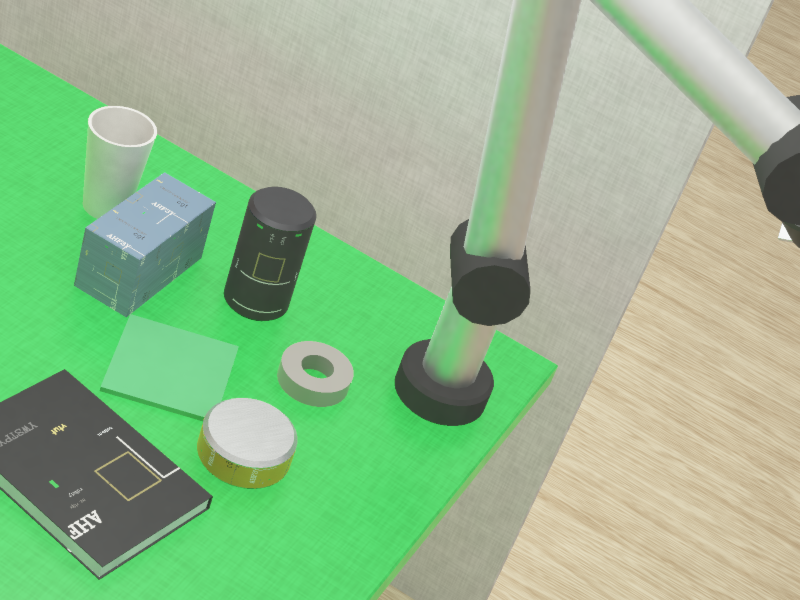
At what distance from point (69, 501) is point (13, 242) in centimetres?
35.0

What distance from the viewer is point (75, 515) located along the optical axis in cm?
135.4

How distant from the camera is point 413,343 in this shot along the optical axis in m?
1.67

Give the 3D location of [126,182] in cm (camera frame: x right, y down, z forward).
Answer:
(-27.1, -11.6, 164.6)

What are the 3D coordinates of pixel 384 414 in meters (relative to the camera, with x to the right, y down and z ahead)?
(-0.015, 0.108, 1.574)

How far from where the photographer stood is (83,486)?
1.38 meters

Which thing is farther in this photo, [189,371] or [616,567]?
[616,567]

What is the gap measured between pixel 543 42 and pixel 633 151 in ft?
1.53

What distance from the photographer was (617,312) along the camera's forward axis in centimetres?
188.6

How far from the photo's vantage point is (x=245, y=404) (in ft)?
4.86

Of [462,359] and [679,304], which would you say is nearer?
[462,359]

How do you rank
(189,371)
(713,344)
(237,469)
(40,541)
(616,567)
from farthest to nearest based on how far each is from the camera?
(713,344), (616,567), (189,371), (237,469), (40,541)

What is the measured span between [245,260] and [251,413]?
0.18 m

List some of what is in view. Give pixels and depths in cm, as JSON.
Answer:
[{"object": "cup", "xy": [115, 156], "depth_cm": 161.7}, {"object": "book", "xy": [90, 475], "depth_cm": 139.2}]

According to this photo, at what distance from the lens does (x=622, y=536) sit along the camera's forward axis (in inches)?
97.09

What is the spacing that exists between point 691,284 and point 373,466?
63.25 inches

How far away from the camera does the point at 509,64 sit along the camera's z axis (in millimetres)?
1364

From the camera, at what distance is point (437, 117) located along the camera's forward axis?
6.163 ft
